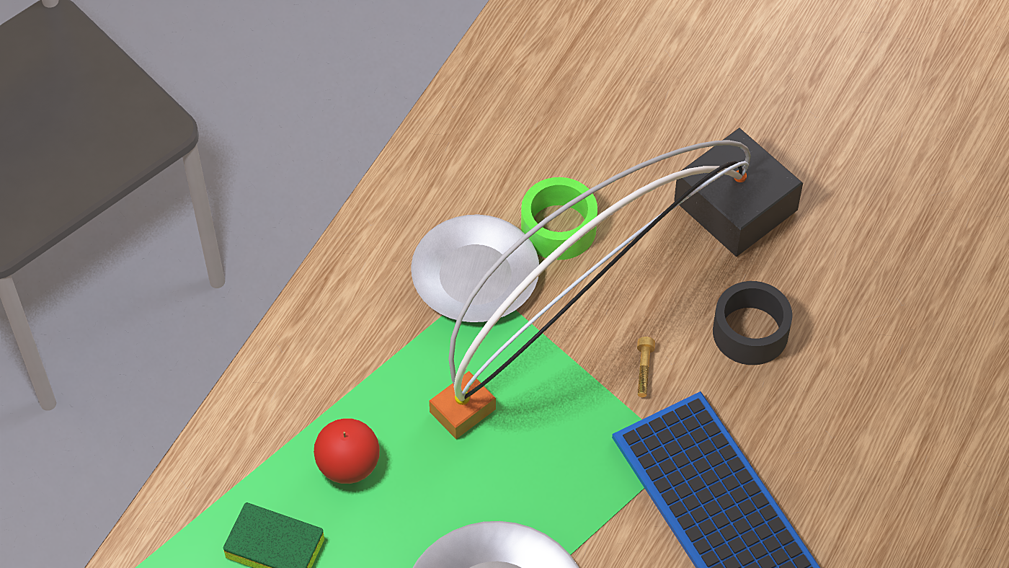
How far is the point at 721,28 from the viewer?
3.106m

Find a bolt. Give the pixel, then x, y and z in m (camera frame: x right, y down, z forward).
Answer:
(646,350), at (0.182, 0.086, 2.799)

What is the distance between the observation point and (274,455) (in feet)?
8.976

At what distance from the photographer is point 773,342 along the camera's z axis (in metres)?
2.769

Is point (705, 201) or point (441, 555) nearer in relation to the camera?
point (441, 555)

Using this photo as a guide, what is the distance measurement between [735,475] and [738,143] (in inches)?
17.25

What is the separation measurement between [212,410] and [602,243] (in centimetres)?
56.5

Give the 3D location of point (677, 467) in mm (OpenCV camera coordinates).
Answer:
(215, 229, 2709)

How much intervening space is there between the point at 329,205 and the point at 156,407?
1.704ft

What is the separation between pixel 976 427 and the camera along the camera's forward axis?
9.045 feet

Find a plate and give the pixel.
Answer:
[466,261]

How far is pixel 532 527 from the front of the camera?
2.662m

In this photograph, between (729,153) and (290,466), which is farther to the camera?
(729,153)

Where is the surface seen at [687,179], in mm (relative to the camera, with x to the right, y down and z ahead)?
(243, -138, 2879)

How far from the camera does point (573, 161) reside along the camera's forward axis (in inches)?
117.34

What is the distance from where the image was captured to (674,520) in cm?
267.0

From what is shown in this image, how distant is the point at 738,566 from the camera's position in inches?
103.66

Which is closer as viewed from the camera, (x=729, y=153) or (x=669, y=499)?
(x=669, y=499)

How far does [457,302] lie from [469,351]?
0.277 metres
